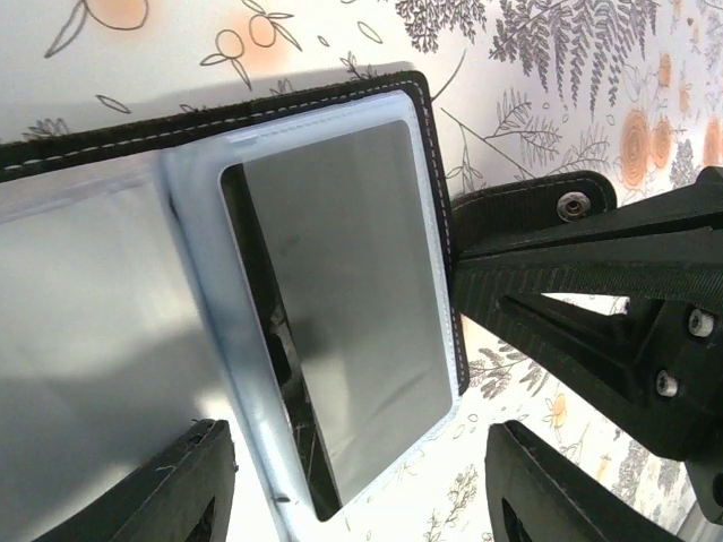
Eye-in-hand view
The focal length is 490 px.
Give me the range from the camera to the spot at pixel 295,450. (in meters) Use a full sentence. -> In camera coordinates, the spot at pixel 295,450 has a depth of 0.109 meters.
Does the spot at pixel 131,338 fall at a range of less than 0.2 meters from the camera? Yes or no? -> Yes
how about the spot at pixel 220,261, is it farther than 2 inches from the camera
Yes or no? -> Yes
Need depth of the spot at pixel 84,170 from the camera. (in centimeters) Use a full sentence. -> Seen from the camera, the spot at pixel 84,170 lies at a depth of 8.6 centimeters.
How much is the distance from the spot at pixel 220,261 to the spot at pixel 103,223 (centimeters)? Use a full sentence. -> The direct distance between the spot at pixel 220,261 and the spot at pixel 103,223 works out to 2.2 centimeters.
